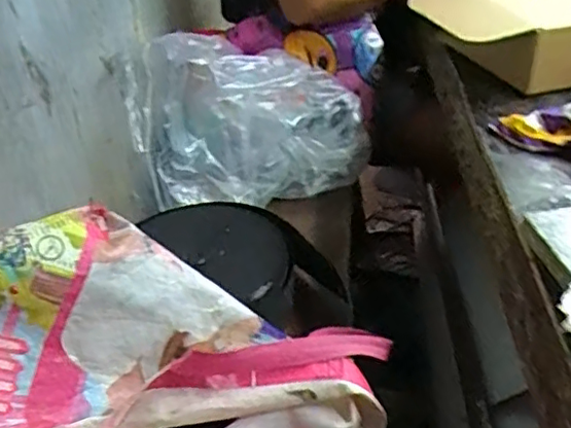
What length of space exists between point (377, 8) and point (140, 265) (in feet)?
2.353

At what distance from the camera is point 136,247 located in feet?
1.833

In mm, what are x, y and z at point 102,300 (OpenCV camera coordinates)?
(-159, 76, 537)

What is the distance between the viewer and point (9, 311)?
0.502 metres

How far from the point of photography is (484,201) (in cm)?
61.4

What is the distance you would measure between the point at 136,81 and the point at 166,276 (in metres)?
0.353

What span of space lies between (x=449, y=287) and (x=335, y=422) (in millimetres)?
804

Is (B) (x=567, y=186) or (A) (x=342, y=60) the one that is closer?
(B) (x=567, y=186)

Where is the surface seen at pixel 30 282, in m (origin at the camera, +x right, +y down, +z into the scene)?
(-0.211, 0.056, 0.506)

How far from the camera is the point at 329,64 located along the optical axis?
1083 millimetres

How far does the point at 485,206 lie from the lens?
606 millimetres

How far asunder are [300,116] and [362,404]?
0.528 meters

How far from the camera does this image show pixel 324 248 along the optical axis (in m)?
0.864

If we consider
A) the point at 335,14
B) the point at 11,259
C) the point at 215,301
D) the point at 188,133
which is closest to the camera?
the point at 11,259

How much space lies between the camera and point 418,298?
134.9cm

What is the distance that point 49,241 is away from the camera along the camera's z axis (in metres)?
0.517

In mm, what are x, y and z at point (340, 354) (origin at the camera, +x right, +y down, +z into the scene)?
(47, 121, 541)

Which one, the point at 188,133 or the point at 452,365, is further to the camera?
the point at 452,365

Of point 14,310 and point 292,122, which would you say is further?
point 292,122

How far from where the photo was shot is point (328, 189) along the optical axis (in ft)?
3.064

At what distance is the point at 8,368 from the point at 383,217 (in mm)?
1316

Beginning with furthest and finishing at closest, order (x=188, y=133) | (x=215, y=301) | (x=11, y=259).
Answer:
1. (x=188, y=133)
2. (x=215, y=301)
3. (x=11, y=259)

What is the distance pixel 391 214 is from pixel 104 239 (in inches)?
48.17
